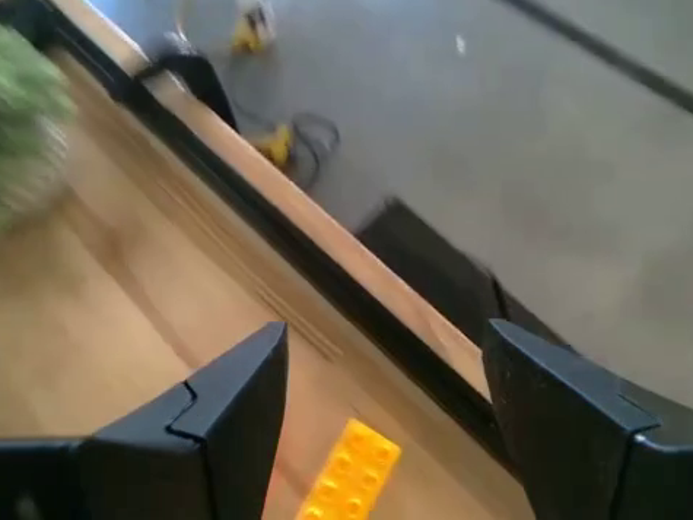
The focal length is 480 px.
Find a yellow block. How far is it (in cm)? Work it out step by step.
Pixel: (364, 455)
Opposite edges: (324, 467), (376, 496)
Size in the image = sqrt((376 - 324)**2 + (496 - 467)**2) = 60 px
Real size ~ 3.3 cm
Depth = focal length * real size / size in the image = 480 * 3.3 / 60 = 26.4 cm
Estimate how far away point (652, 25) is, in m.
1.568
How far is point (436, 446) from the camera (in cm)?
28.8
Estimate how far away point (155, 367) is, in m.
0.313
